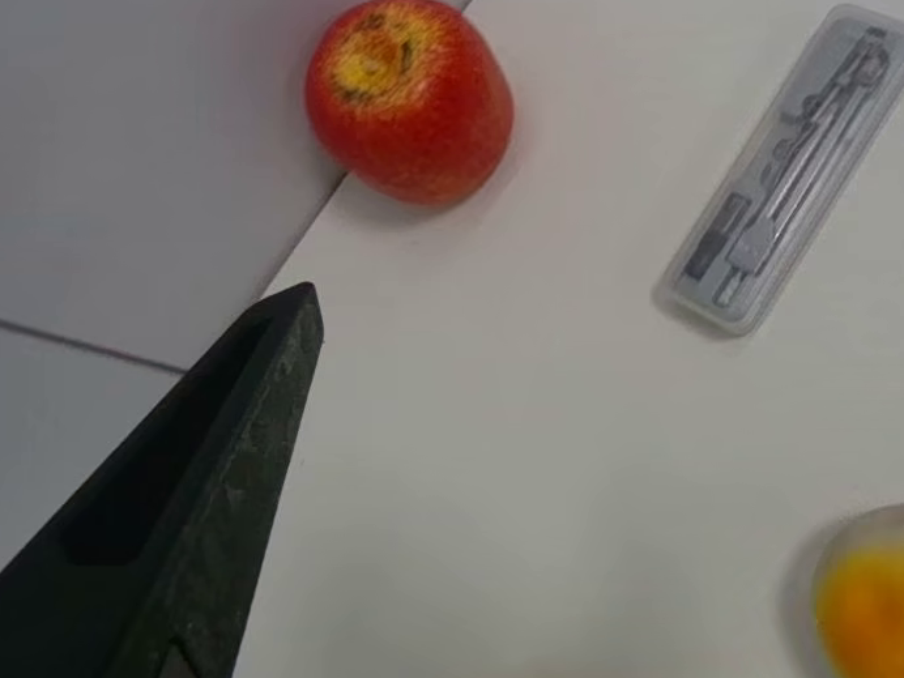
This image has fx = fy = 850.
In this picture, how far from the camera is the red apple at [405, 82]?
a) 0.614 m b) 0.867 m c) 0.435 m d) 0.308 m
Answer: d)
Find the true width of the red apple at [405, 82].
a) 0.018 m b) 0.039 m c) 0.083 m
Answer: c)
